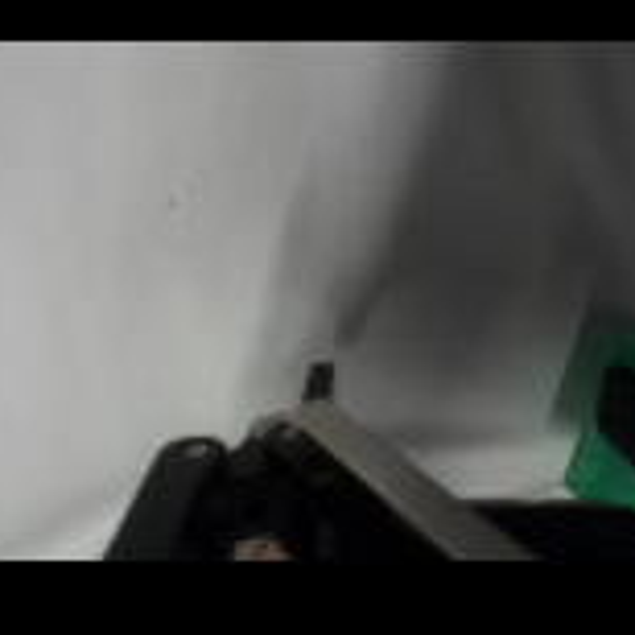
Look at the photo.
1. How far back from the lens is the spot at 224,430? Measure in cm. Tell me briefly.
The camera is separated from the spot at 224,430 by 19.7 centimeters.
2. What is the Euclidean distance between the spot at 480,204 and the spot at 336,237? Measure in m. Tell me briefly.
A string stretched from the spot at 480,204 to the spot at 336,237 would measure 0.049 meters.
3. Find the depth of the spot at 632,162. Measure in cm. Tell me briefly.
The spot at 632,162 appears at a camera distance of 14.8 centimeters.
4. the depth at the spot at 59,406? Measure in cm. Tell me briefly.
From the viewpoint of this photo, the spot at 59,406 is 20.3 centimeters away.
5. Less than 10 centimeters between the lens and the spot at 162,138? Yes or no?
No
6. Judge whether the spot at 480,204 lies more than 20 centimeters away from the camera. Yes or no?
No
